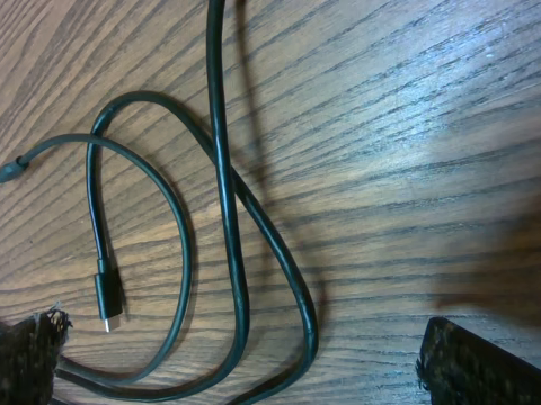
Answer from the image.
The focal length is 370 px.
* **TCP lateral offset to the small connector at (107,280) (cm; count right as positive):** -7.0
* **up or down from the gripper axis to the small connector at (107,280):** down
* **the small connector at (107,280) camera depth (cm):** 18.4
